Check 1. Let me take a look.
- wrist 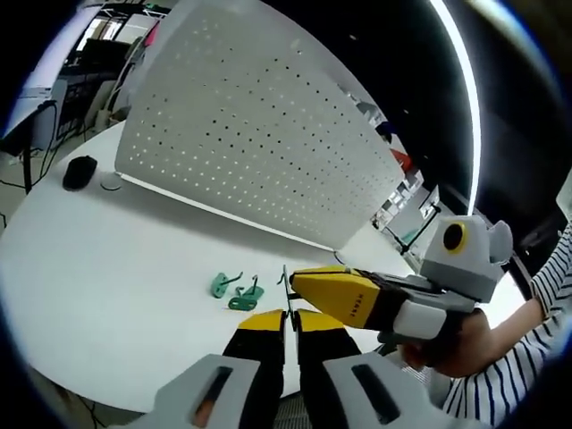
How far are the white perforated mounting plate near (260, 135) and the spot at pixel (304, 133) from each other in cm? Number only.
8.9
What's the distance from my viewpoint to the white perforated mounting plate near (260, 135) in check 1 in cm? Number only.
33.1
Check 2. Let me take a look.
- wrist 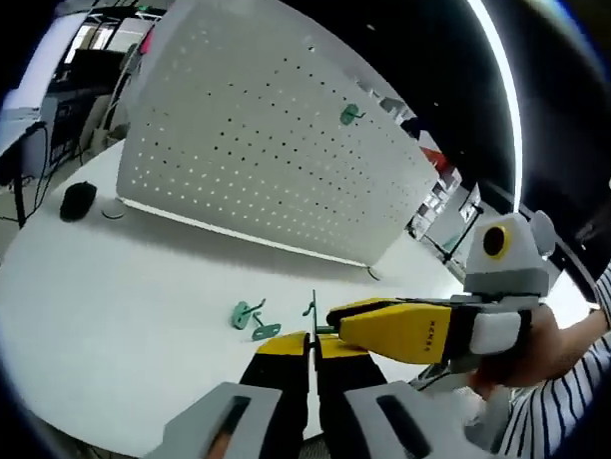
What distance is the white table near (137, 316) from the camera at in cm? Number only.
17.2
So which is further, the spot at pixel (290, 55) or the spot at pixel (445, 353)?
spot at pixel (290, 55)
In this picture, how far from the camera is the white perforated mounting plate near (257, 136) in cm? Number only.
32.1
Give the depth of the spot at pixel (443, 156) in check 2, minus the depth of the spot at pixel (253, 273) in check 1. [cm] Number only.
302.6
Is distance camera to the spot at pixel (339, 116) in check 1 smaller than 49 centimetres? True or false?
True
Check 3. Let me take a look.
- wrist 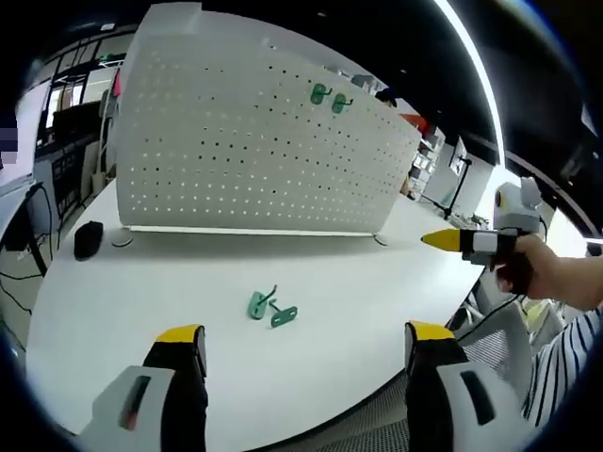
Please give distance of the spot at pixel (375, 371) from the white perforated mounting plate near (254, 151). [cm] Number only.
40.5
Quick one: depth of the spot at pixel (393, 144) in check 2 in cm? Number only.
41.4
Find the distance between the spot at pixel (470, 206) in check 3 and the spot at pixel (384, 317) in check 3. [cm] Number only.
507.5
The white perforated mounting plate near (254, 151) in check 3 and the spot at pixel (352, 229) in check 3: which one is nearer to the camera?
white perforated mounting plate near (254, 151) in check 3
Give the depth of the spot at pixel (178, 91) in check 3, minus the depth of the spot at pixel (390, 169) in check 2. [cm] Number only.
-24.3
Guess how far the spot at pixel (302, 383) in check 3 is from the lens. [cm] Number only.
18.4
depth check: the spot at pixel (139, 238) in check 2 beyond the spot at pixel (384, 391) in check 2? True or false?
True
